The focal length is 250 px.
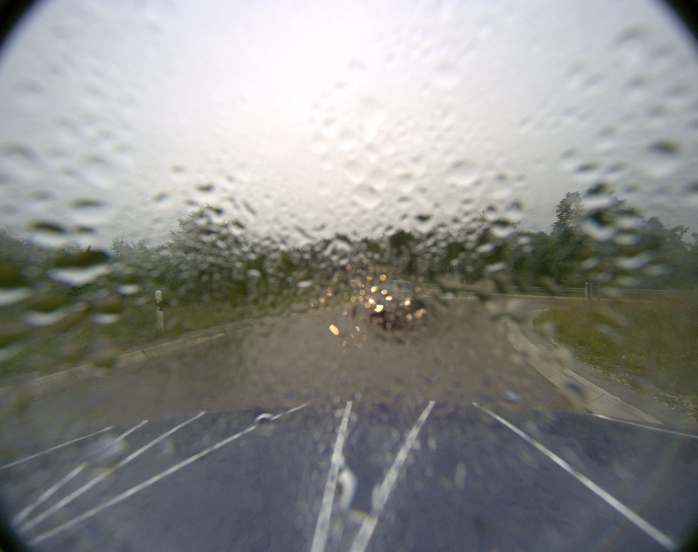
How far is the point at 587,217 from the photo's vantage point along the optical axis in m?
25.5

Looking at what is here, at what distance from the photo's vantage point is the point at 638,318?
6.29m

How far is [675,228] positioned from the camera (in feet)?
237

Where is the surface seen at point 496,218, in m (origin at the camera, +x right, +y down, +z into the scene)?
(20.66, -8.55, 34.65)

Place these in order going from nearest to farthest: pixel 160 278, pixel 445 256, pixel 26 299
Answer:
1. pixel 26 299
2. pixel 160 278
3. pixel 445 256

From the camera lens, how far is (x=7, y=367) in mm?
4014

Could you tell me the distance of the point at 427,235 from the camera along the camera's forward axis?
49.5 meters

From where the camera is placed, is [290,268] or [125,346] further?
[290,268]

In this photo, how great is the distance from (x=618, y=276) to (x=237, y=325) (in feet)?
111

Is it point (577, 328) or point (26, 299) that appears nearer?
point (577, 328)

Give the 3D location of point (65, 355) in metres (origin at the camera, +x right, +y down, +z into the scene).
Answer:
(-5.04, 1.35, 4.34)

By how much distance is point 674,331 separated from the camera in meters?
5.08

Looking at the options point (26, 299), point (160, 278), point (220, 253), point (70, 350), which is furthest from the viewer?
point (220, 253)

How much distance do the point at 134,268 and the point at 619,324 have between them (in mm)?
15762

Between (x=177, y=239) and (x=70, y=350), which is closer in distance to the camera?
(x=70, y=350)

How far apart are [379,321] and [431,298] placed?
42.1ft

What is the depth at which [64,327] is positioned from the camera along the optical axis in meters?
6.40

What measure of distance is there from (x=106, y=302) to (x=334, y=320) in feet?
29.8

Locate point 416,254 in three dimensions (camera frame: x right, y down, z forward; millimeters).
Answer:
(12362, -4609, 45753)

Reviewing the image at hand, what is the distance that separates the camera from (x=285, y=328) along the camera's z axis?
8.00 meters

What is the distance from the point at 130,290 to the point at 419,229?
1824 inches

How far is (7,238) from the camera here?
941 cm

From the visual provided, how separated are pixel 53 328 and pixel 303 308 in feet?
24.3
